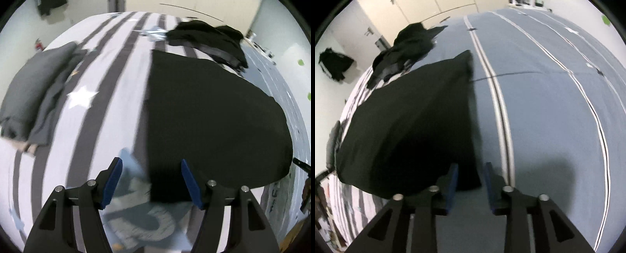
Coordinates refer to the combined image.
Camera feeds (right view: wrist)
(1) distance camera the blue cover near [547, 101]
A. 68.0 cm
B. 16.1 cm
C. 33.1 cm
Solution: B
